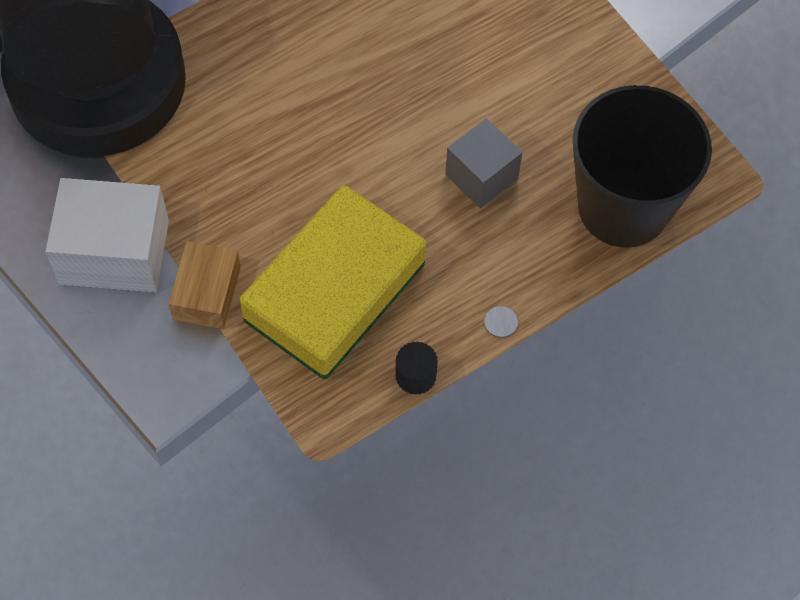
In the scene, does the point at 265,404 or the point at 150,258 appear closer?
the point at 150,258

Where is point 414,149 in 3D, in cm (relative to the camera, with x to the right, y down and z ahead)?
(1.0, -10.5, 109.2)

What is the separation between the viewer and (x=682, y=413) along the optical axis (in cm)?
169.9

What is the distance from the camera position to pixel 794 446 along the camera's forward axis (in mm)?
1684

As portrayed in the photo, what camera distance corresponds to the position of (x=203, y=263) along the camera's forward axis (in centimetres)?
102.4

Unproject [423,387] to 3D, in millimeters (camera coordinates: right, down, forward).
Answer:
(15, 56, 1003)

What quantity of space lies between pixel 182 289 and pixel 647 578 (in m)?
0.780

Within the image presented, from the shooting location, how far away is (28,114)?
1.061 m

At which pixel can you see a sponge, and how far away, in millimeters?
[333, 281], 1009 millimeters

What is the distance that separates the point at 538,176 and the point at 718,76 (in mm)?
875

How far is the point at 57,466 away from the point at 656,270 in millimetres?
697

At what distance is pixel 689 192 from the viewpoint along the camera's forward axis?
0.987m

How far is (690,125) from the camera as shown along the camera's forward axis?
3.335 feet

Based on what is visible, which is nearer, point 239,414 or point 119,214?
point 119,214

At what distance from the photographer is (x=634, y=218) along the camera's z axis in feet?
3.295

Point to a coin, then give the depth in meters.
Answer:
(501, 321), 1.033 meters

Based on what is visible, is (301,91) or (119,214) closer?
(119,214)

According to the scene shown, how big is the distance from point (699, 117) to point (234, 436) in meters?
0.812

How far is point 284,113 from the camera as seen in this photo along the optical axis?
1.103 m
